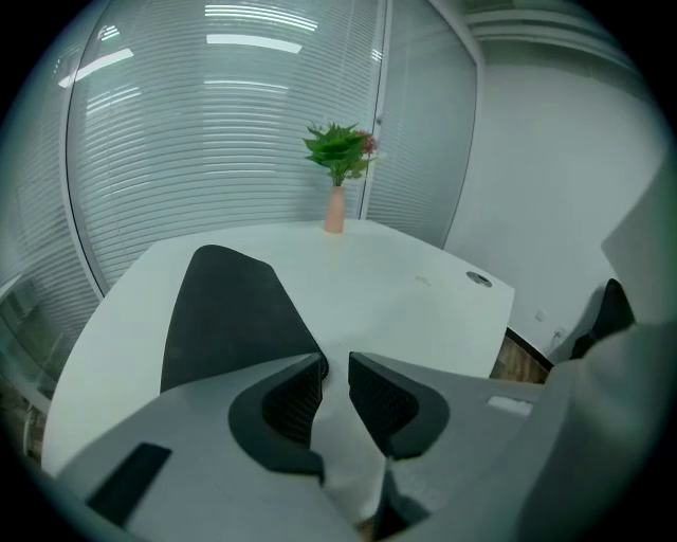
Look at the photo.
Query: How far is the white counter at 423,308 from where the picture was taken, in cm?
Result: The depth is 21.3cm.
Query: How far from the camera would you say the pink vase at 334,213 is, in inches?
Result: It's 17.4in away.
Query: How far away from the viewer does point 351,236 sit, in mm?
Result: Roughly 461mm.
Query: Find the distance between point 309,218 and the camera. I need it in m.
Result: That's 0.596m.
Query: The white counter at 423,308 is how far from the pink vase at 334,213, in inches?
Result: Roughly 13.6in in a straight line.
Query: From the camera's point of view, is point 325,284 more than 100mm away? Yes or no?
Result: yes
